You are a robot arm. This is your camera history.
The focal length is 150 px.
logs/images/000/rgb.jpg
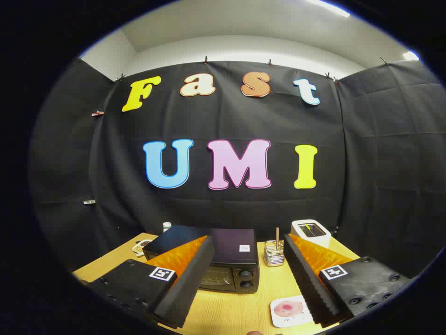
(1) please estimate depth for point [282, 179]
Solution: 0.851 m
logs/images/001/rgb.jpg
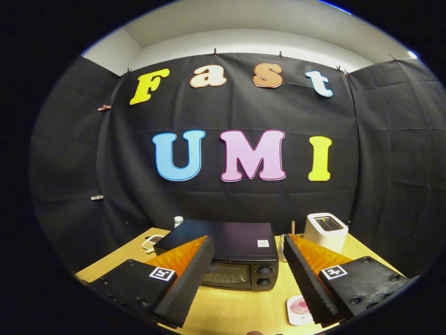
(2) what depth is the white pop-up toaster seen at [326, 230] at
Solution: 0.394 m
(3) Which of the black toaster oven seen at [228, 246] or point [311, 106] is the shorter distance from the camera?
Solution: The black toaster oven seen at [228, 246]
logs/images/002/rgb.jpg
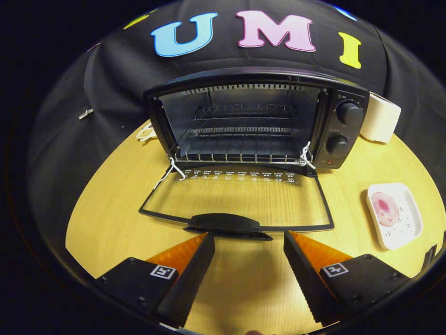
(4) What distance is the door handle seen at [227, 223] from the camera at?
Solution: 0.172 m
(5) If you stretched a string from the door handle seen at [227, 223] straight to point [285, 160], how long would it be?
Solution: 0.140 m
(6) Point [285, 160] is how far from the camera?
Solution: 0.225 m
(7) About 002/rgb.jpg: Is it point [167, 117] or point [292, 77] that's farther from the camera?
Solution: Point [167, 117]
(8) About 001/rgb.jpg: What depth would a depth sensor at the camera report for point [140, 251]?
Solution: 0.527 m
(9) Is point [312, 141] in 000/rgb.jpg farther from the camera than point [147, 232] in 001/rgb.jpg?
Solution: Yep
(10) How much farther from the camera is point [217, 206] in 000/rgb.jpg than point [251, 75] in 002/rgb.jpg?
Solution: 0.701 m
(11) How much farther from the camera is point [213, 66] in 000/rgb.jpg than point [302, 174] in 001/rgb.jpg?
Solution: 0.122 m
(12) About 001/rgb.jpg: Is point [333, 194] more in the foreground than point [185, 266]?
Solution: Nope
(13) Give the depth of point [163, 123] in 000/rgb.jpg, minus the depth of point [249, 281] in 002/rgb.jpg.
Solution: 0.744 m
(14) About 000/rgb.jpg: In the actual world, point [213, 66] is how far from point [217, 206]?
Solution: 1.136 m
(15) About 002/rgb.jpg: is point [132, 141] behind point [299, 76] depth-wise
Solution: Yep
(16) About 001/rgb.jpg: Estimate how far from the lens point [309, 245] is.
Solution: 0.099 m
